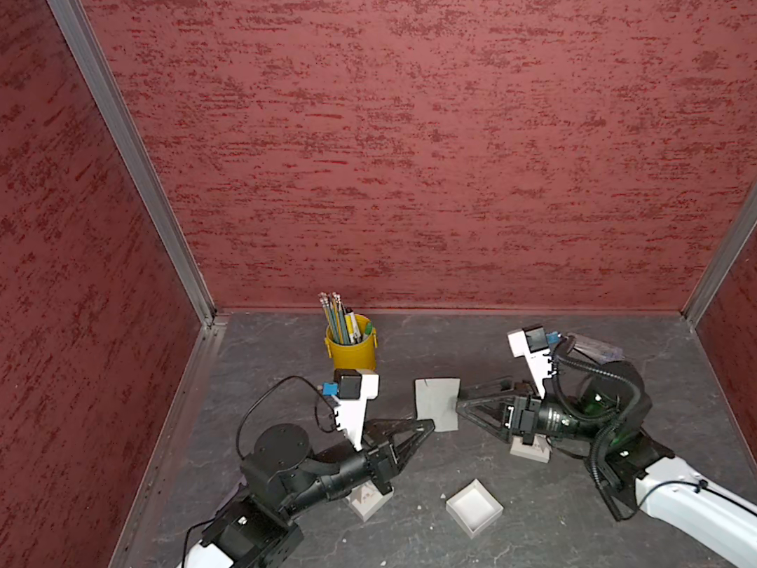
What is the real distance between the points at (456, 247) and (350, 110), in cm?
35.6
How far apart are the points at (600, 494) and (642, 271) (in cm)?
73.3
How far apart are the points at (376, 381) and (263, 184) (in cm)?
61.0
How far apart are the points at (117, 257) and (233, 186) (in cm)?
25.3
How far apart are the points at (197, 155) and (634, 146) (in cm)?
81.8
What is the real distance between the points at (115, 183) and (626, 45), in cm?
90.1
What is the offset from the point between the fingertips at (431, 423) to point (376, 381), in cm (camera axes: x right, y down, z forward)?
-6.5, -5.7, -6.2
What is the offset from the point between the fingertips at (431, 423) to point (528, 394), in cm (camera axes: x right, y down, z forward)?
12.2, -3.9, -2.0
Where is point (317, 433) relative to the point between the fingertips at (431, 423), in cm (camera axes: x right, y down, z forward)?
-13.6, 0.6, -4.7
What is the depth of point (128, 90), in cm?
87.2
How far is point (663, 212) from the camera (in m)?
1.052
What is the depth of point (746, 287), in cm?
107.6
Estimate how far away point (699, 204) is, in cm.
104.1
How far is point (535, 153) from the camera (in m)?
0.941
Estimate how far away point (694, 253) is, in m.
1.138
